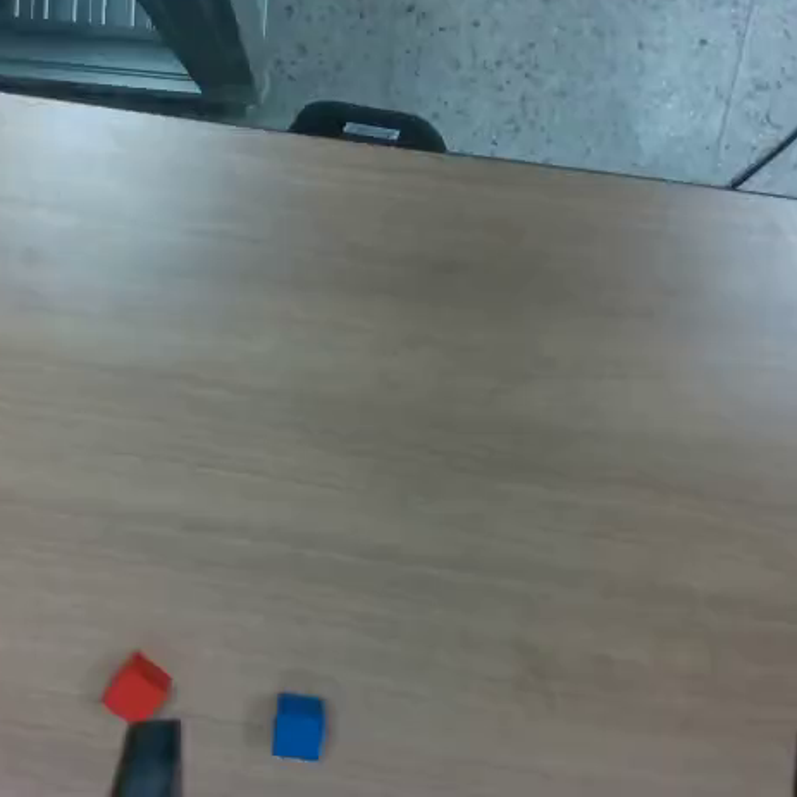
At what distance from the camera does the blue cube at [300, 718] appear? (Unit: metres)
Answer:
Around 0.57 meters
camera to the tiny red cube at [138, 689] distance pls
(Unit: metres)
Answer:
Around 0.57 meters
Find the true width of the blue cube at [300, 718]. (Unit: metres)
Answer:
Around 0.03 meters
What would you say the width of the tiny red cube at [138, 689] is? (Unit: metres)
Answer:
Around 0.03 meters
